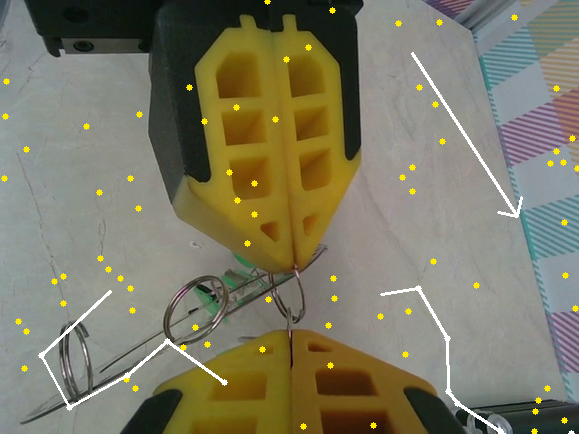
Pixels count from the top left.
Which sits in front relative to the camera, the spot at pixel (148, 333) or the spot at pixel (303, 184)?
spot at pixel (303, 184)

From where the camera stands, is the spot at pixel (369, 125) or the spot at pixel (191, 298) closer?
spot at pixel (191, 298)

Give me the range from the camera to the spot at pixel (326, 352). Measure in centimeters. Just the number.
7.7

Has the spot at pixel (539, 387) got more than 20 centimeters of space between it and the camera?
Yes

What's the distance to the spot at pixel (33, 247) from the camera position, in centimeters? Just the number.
24.4

